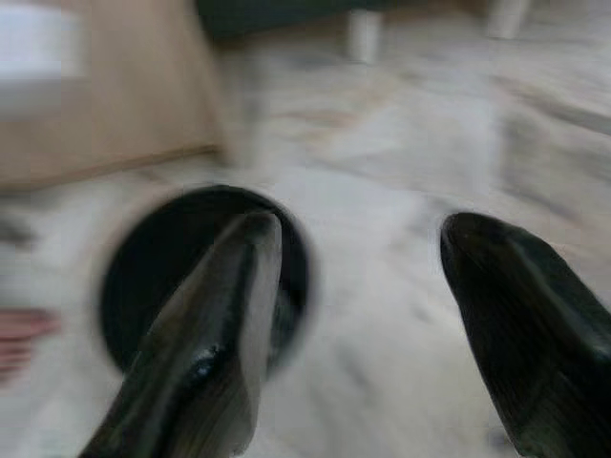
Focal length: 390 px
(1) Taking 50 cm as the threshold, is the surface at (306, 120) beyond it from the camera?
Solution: yes
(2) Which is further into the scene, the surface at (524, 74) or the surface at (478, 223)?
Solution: the surface at (524, 74)
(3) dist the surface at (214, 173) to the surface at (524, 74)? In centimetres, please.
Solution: about 77.0 cm
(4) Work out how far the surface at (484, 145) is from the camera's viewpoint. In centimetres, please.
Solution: about 86.1 cm
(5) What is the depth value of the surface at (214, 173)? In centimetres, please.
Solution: about 88.1 cm
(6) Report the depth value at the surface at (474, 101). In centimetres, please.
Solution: about 89.9 cm
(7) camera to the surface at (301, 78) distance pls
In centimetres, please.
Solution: about 96.1 cm
